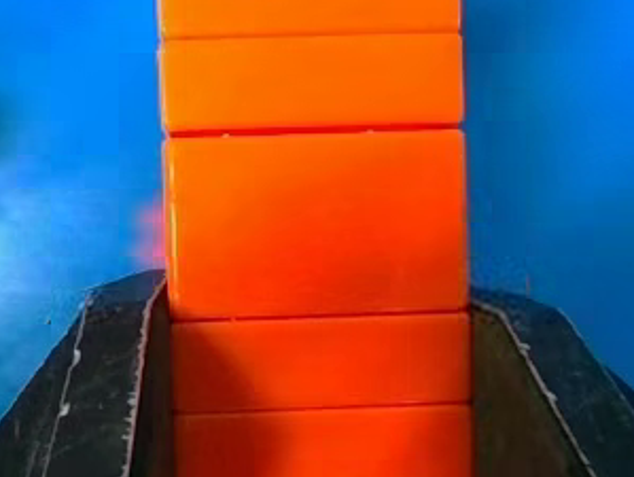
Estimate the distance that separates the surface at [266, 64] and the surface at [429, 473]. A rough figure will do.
5 centimeters

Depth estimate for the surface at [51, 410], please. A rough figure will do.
7 centimeters

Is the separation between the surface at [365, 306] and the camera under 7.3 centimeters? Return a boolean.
false

